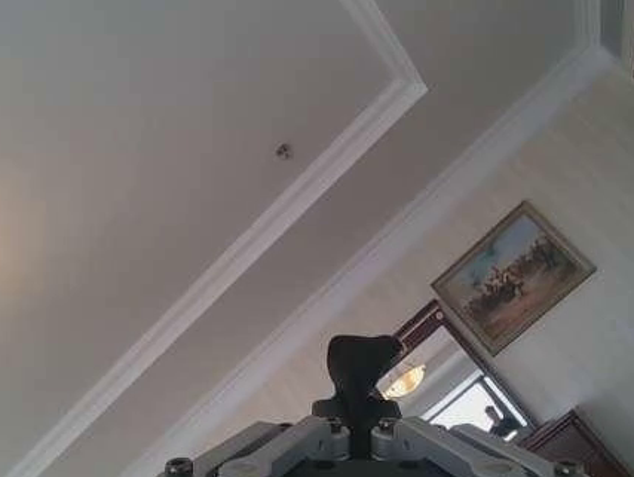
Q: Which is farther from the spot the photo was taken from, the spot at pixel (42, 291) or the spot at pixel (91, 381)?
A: It's the spot at pixel (91, 381).
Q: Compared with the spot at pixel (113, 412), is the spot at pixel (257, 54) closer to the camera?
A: Yes.
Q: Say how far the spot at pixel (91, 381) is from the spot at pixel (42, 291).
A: Looks like 0.99 m.
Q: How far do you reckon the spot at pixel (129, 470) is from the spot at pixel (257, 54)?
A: They're about 3.39 m apart.
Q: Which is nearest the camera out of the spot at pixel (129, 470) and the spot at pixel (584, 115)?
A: The spot at pixel (584, 115) is the nearer one.
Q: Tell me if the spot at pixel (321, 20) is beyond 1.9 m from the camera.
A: Yes.
